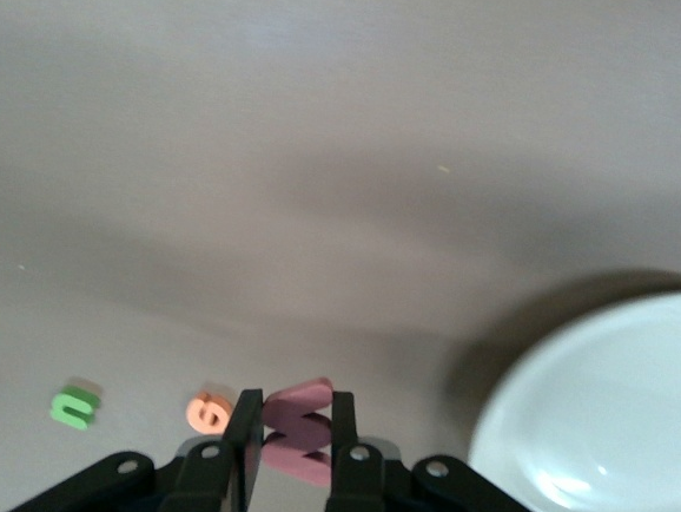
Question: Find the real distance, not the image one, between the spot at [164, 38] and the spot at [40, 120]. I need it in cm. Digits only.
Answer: 7.7

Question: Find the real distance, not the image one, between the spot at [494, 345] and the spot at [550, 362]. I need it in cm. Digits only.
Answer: 2.9

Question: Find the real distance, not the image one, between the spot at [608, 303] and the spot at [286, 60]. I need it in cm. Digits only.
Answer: 20.0

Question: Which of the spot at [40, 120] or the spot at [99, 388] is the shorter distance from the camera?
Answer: spot at [40, 120]

